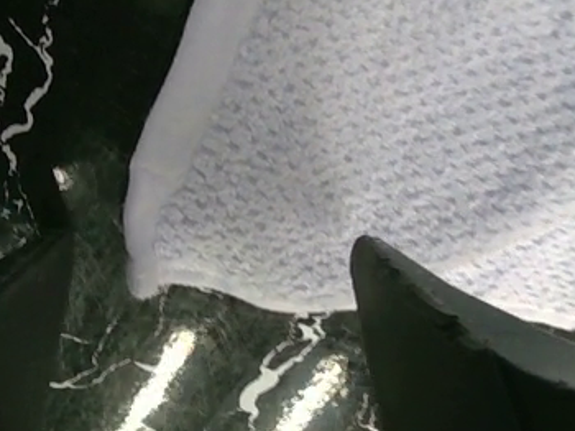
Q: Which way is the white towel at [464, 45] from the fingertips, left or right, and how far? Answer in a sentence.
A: Seen from the wrist camera, the white towel at [464, 45] is offset from the fingertips by 2.3 inches to the right.
